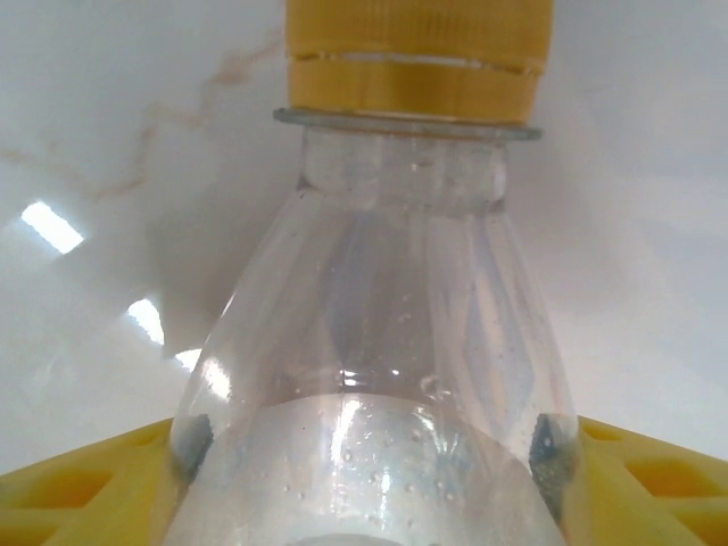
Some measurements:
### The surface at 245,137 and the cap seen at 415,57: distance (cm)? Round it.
5 centimeters

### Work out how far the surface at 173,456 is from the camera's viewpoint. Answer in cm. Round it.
8 centimeters

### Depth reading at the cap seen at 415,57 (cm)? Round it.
8 centimeters

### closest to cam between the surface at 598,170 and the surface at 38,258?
the surface at 38,258

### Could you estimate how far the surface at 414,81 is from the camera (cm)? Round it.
8 centimeters

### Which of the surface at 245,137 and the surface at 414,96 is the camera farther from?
the surface at 245,137

